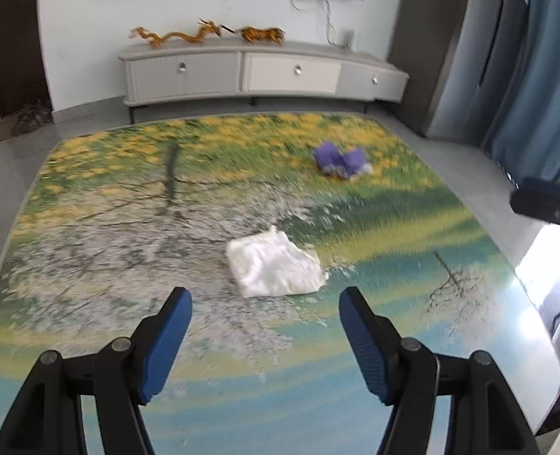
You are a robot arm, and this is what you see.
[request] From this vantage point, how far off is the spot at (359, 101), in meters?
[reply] That's 1.79 meters.
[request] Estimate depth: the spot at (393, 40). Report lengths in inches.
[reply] 61 inches or so.
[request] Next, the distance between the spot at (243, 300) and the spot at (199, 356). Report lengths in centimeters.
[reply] Looks like 6 centimeters.
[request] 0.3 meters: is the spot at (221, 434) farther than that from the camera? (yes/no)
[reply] No
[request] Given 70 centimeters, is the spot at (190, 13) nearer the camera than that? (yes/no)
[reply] No
